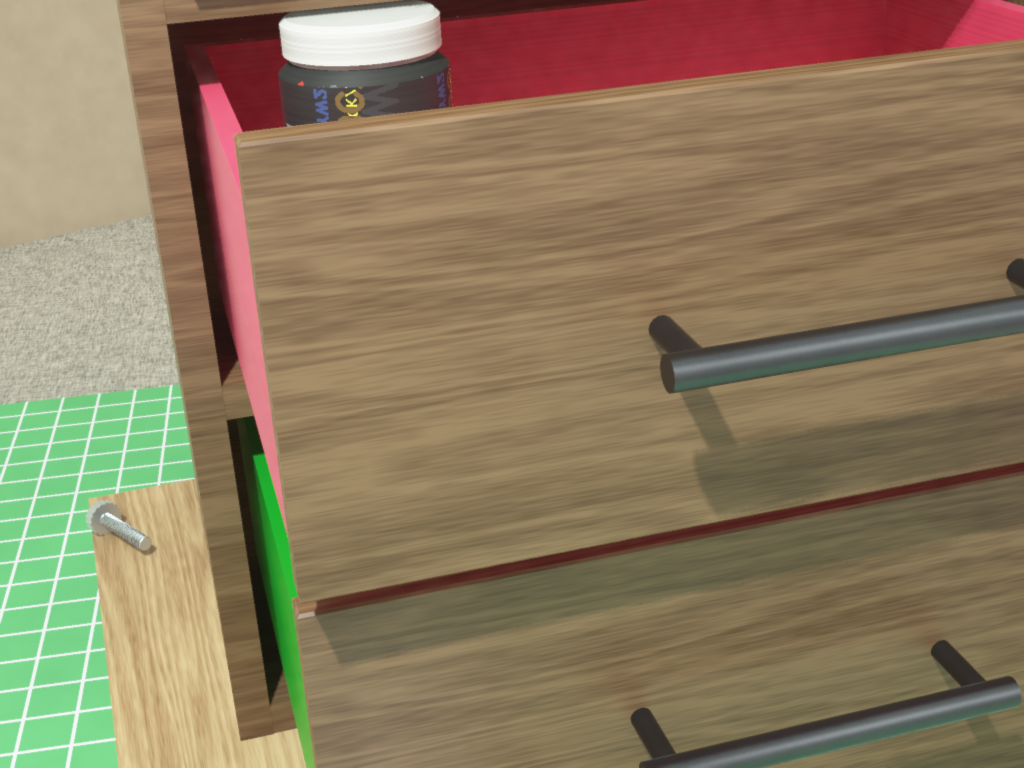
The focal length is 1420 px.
If I'm looking through this camera, how far away is the spot at (403, 736), in meters? Digits only.
0.468
depth from camera for the bolt at (112, 522)
(in meters) Digits only.
0.780
Find which of the spot at (764, 73) and the spot at (236, 461) lies farther from the camera.
spot at (236, 461)
Find the depth of the spot at (396, 273). (in meters) Digits only.
0.379
Range to the spot at (757, 471), in meters? Digits only.
0.437
Which has the larger distance to the camera, the spot at (1023, 371) or the spot at (671, 105)?
spot at (1023, 371)
Estimate the real-world distance between the bolt at (112, 522) and the spot at (757, 471). (in meters) Digits only.
0.454
